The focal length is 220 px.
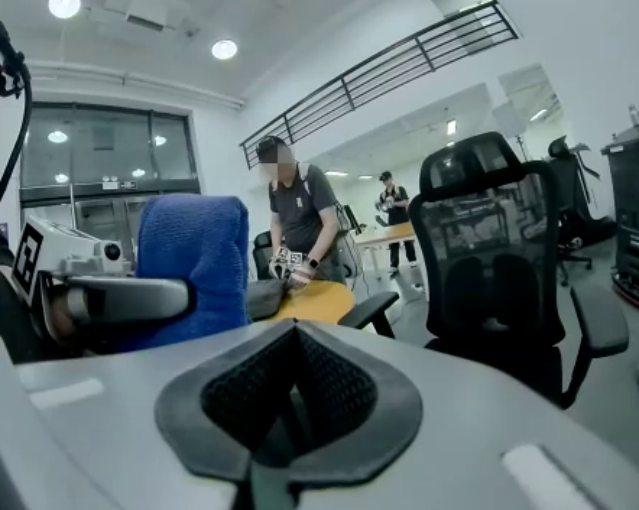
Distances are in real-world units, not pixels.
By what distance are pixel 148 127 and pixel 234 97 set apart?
2.31m

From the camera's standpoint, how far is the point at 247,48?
3.17 m

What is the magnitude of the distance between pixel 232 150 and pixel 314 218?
4472 millimetres

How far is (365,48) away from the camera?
2893 millimetres

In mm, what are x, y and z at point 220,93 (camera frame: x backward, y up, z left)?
(-4101, 3917, 2414)

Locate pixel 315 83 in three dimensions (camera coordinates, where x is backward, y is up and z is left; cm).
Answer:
(-352.8, 339.6, 0.8)

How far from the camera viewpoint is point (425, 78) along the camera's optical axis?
260.8 centimetres

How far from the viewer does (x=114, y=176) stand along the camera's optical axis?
9.480 ft

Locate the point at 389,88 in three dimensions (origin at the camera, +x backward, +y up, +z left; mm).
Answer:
(-2986, 2746, -1268)

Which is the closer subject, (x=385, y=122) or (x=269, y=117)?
(x=385, y=122)

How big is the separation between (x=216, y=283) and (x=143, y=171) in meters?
4.95

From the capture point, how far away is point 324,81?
344.0 centimetres

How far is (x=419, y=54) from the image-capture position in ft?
8.25

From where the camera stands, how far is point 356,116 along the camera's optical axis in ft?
11.12

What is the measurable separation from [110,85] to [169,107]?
1.36 meters

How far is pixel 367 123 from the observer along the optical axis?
10.899 feet

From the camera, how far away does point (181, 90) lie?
131.63 inches

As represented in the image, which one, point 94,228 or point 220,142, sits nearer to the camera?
point 94,228

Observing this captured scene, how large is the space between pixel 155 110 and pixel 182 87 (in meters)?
0.82

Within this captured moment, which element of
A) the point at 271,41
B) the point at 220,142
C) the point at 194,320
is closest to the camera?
the point at 194,320

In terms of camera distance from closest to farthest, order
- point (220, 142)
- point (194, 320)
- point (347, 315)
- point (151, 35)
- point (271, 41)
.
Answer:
point (194, 320) → point (347, 315) → point (151, 35) → point (271, 41) → point (220, 142)

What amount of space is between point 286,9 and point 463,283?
16.968 feet

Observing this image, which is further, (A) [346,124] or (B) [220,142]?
(B) [220,142]
